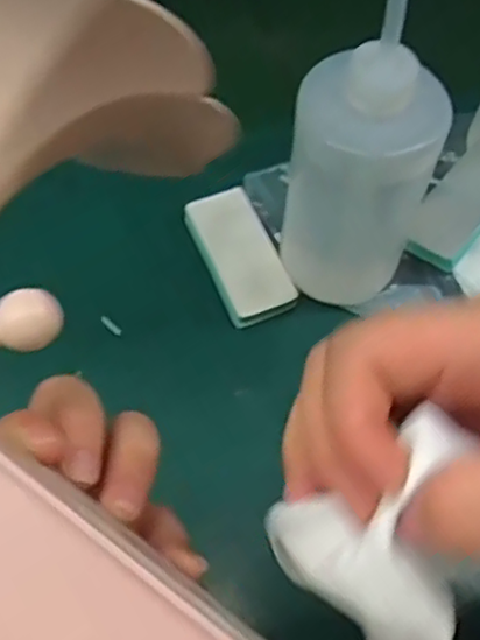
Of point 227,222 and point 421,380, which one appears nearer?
point 421,380

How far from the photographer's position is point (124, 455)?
27.3cm

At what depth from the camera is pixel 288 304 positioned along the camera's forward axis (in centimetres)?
46.1

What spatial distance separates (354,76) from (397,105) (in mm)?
25

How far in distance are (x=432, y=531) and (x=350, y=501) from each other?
0.082 feet

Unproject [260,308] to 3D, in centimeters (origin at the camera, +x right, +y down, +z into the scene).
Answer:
(1.2, -0.7, 45.8)

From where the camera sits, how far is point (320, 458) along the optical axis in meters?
0.226

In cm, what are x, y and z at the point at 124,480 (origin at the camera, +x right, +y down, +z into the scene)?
(-3.9, 5.4, 26.3)

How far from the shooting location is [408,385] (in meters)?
0.207

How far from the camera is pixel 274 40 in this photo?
0.612m

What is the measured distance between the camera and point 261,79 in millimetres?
600

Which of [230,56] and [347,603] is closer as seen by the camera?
[347,603]

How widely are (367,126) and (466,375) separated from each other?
19.3 centimetres

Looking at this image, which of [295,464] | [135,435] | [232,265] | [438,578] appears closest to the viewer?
[438,578]

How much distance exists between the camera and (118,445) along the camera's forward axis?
10.86 inches

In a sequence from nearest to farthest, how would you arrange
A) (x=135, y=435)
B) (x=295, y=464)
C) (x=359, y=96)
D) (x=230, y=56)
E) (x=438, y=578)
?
1. (x=438, y=578)
2. (x=295, y=464)
3. (x=135, y=435)
4. (x=359, y=96)
5. (x=230, y=56)

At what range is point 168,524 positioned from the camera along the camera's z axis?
278mm

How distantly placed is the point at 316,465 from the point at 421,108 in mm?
209

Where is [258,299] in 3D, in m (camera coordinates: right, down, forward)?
(0.011, -0.013, 0.460)

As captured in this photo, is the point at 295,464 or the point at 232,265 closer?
the point at 295,464

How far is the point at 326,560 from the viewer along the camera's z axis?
0.740ft

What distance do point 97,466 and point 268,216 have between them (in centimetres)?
28.0

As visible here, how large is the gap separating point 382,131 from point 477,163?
13.5 centimetres
